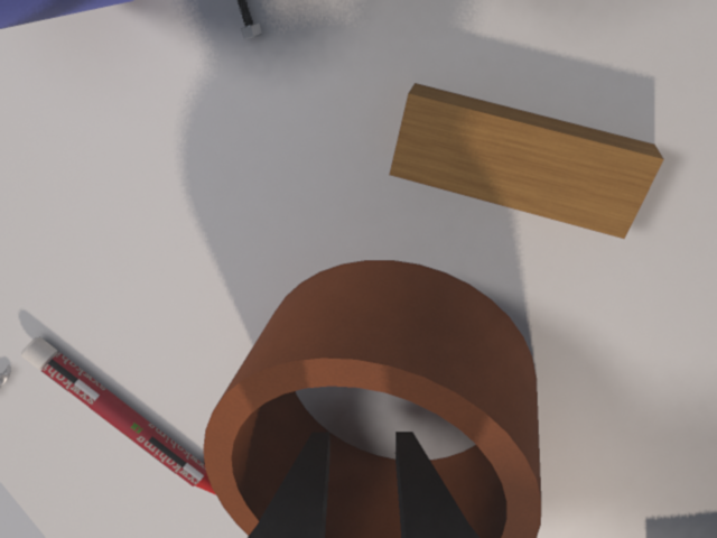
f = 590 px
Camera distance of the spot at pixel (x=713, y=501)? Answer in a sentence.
It's about 20 centimeters away.
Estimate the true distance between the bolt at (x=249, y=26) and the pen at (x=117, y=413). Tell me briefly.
Somewhere around 16 centimeters.
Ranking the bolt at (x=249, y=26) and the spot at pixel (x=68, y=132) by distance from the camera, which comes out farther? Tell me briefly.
The spot at pixel (x=68, y=132), by depth.
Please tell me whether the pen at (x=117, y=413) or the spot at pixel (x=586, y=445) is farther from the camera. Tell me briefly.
The pen at (x=117, y=413).
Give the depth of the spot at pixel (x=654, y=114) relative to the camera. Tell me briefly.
14 centimeters or so.
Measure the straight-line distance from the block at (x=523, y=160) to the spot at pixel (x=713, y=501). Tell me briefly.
Around 14 centimeters, point to point.
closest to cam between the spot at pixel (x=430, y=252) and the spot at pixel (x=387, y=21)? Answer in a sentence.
The nearer one is the spot at pixel (x=387, y=21).
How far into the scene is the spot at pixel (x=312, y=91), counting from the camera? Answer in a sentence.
It's roughly 16 centimeters from the lens.
